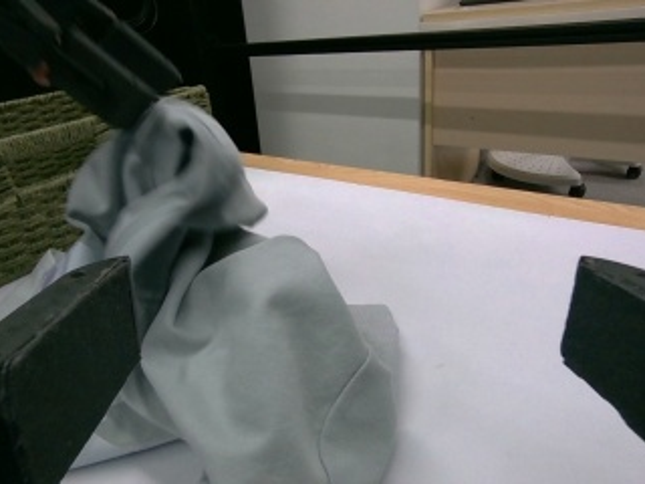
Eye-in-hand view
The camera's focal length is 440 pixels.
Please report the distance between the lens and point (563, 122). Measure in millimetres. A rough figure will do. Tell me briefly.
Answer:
The depth is 1285 millimetres.
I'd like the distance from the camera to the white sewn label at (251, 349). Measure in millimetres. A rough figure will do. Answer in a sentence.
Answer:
I can't answer that: there isn't a white sewn label in the photo.
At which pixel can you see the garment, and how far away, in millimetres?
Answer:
(226, 333), 186 millimetres
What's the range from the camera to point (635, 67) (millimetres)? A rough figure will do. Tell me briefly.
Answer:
Its depth is about 1125 millimetres.
